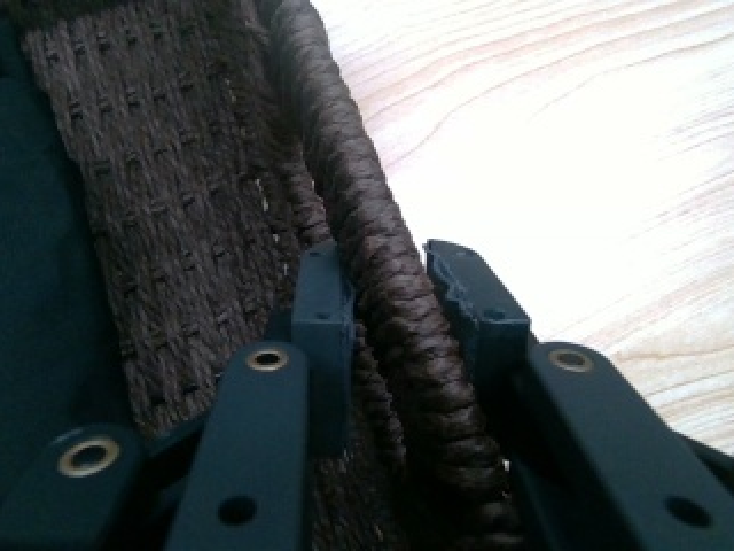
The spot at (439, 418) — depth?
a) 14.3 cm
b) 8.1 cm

b) 8.1 cm

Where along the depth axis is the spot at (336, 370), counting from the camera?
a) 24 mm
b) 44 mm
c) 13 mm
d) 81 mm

d) 81 mm

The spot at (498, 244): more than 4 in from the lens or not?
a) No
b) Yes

b) Yes

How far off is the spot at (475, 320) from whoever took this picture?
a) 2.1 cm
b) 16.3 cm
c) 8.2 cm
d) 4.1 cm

c) 8.2 cm

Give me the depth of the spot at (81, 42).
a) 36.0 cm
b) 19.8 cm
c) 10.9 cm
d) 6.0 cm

b) 19.8 cm

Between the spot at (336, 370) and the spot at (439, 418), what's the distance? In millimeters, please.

18 mm

